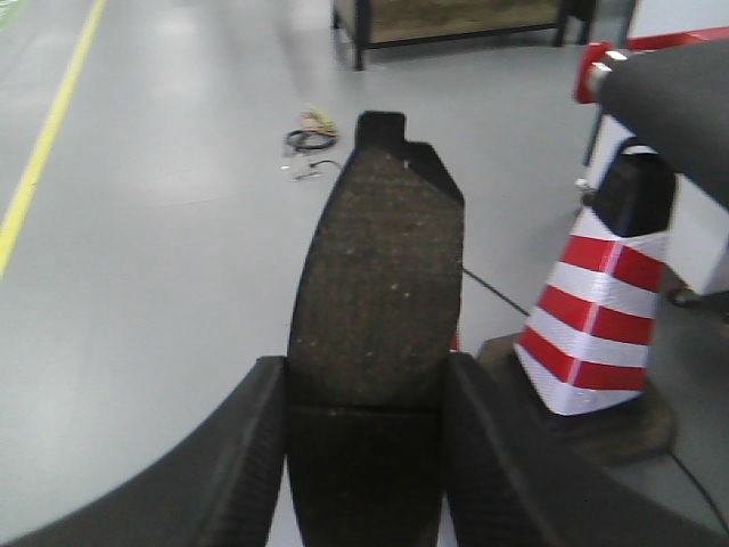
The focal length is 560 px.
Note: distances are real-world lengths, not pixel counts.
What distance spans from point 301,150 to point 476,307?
1002mm

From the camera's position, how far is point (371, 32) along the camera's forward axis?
2712 millimetres

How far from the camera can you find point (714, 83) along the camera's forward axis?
2.471 ft

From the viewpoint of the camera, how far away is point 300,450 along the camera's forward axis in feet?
0.402

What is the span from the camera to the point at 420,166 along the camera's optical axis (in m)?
0.119

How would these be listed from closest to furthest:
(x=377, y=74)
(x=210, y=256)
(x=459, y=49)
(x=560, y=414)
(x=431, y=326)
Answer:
(x=431, y=326), (x=560, y=414), (x=210, y=256), (x=377, y=74), (x=459, y=49)

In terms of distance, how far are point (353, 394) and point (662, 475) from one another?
130.4 centimetres

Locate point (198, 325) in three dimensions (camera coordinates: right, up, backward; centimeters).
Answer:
(-44.1, -18.9, -151.1)

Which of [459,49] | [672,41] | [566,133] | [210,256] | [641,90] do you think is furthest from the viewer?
[459,49]

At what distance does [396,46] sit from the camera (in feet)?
9.135

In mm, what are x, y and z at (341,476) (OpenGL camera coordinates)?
(-5, -49, -124)

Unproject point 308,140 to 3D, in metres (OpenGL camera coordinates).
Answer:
(-0.220, 0.455, -2.236)

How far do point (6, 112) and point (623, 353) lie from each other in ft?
8.607

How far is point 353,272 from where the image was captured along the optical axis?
11.8 centimetres

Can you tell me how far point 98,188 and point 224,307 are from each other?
81.6 centimetres

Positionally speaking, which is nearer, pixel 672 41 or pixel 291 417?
pixel 291 417

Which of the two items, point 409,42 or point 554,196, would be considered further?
point 409,42

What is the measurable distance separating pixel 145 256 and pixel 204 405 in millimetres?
612

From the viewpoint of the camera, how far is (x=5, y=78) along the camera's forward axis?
2765 mm

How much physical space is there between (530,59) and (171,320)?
224.2cm

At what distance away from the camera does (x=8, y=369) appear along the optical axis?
1.403 metres

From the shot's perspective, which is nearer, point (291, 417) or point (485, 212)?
point (291, 417)

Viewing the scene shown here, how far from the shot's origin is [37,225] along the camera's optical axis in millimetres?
1856
